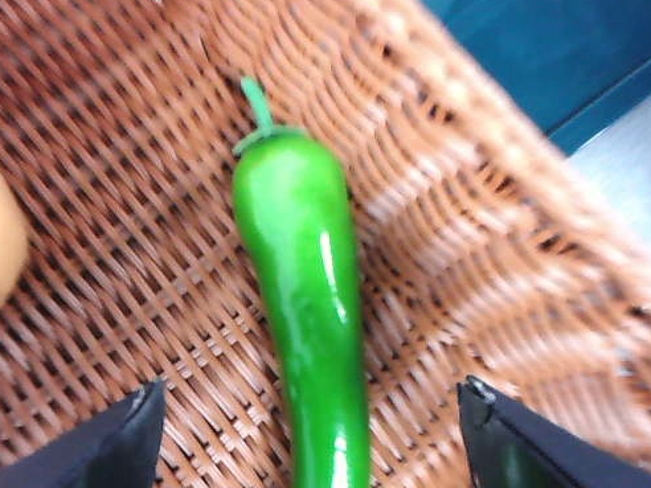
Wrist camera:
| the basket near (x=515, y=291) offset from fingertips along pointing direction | 0.048 m |
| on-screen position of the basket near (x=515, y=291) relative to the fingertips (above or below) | above |
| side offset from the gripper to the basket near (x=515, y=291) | right: 0.054 m |
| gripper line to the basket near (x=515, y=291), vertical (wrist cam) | up: 0.009 m |
